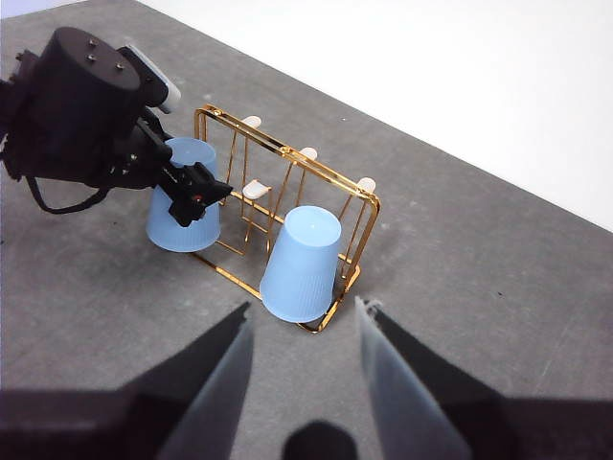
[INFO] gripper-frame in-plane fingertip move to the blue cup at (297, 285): Left: 17 millimetres, then down: 133 millimetres
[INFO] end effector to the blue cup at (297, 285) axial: 271 millimetres
